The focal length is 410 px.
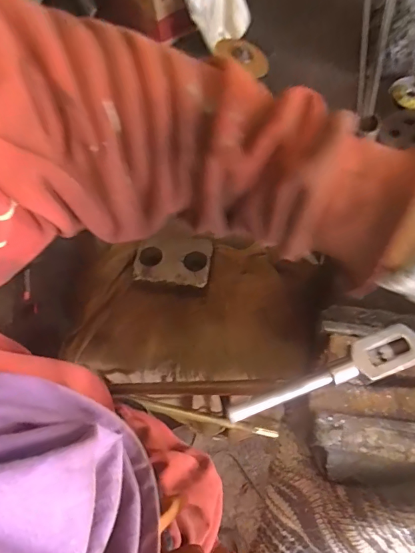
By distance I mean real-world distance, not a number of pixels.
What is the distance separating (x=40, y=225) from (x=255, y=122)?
0.153 m

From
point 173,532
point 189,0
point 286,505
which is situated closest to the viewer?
point 286,505

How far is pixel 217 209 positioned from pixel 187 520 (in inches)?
13.53

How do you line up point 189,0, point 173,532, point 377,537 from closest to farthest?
point 377,537 → point 173,532 → point 189,0

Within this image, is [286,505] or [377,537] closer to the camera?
[377,537]

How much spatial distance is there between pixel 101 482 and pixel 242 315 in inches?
11.47

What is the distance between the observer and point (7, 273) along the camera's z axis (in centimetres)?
29.4

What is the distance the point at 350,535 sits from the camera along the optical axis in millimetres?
256

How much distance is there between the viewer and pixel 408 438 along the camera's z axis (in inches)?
10.36

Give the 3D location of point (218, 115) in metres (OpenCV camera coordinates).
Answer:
(0.007, -0.080, 0.220)

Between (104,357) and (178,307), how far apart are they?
0.371 feet

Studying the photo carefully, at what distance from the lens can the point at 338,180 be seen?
0.693 feet

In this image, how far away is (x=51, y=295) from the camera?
512 millimetres

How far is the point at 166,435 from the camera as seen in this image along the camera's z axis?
52.3cm

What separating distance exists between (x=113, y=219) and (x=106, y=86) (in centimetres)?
8.0

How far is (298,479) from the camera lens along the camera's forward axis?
0.955 ft

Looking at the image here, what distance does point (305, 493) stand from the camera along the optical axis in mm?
284

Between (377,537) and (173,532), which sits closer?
(377,537)

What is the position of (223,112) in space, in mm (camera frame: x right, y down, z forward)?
(9, -82, 220)

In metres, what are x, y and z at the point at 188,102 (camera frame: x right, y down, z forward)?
(-0.008, -0.088, 0.225)

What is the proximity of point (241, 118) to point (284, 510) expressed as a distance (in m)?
0.270

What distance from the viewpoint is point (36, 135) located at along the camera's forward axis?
0.214m
